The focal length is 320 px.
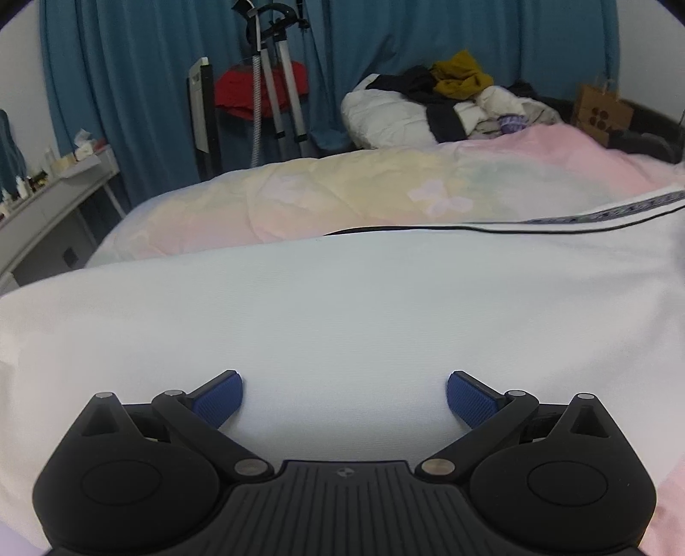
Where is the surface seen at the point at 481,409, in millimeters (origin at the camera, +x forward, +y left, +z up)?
(108, -51, -43)

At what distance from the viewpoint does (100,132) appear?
1.13 metres

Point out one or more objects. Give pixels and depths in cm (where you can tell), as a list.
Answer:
- pastel duvet [343,193]: 39.0 cm
- tripod [289,80]: 96.1 cm
- brown paper bag [604,111]
- grey desk [56,201]
- white garment [343,308]

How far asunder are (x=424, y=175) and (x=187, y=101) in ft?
4.40

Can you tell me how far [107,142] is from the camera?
3.843ft

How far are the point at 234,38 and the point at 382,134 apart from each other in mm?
860

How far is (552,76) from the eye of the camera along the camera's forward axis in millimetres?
1034

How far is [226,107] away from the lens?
1.13m

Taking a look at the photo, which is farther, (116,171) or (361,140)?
(116,171)

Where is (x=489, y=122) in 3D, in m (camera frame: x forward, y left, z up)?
(0.819, -0.443, 0.528)

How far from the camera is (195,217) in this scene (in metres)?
0.36

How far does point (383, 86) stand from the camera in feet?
3.41

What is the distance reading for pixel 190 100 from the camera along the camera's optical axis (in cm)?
103.9

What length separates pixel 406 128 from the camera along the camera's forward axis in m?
0.85

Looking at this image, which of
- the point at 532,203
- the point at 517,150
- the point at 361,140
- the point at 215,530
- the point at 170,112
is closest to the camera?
the point at 215,530

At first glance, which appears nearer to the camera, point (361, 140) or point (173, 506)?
point (173, 506)

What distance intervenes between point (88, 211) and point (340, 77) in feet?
4.89

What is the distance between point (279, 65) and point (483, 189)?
39.49 inches
